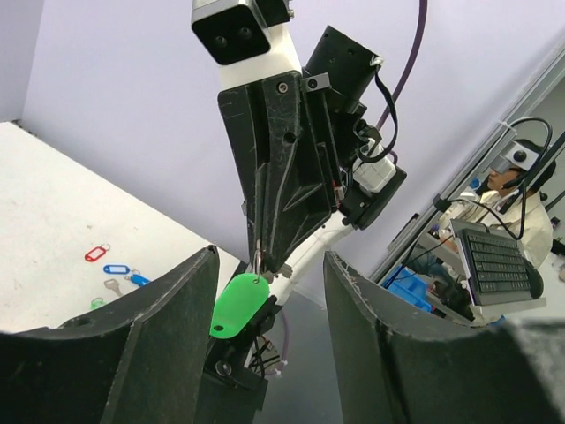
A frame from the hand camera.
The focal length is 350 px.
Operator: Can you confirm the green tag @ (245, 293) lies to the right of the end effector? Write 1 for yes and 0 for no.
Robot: 0
